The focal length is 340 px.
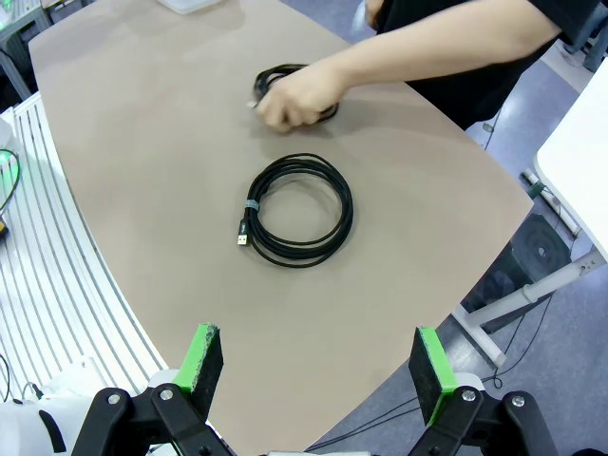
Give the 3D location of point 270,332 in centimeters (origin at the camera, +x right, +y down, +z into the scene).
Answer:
(-4.2, 11.6, 39.7)

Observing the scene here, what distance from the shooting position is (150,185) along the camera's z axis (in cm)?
46.9

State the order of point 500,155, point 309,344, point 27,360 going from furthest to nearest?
1. point 500,155
2. point 27,360
3. point 309,344

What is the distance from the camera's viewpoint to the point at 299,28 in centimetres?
65.6

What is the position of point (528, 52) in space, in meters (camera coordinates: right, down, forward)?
(0.326, -0.268, 0.376)

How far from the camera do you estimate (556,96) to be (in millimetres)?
2117

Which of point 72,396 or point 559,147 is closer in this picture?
point 72,396

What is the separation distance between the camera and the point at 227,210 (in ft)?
1.51

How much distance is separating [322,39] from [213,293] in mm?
556

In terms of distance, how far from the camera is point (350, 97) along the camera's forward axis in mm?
569

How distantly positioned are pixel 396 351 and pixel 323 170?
0.851ft

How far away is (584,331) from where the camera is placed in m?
1.31

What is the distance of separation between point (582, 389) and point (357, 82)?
180.2cm

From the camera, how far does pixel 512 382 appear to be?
1.21 metres

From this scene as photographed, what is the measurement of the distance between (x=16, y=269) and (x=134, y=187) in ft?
1.27

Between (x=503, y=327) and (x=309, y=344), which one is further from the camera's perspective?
(x=503, y=327)

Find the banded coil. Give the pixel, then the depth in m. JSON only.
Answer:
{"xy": [299, 212], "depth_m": 0.467}

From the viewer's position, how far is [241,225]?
0.44 meters
